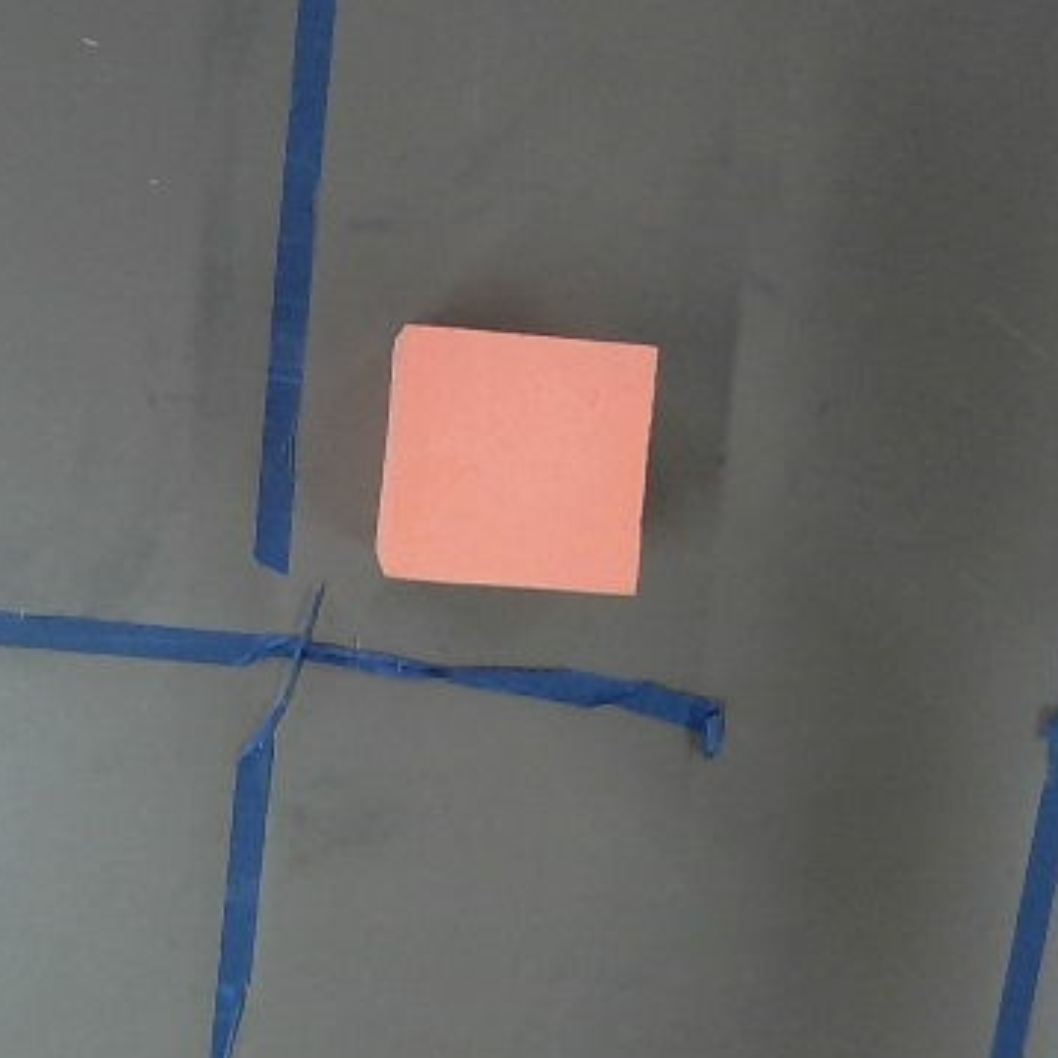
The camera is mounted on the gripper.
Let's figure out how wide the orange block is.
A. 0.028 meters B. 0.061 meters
B. 0.061 meters
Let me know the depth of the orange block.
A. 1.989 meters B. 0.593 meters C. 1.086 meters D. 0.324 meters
D. 0.324 meters
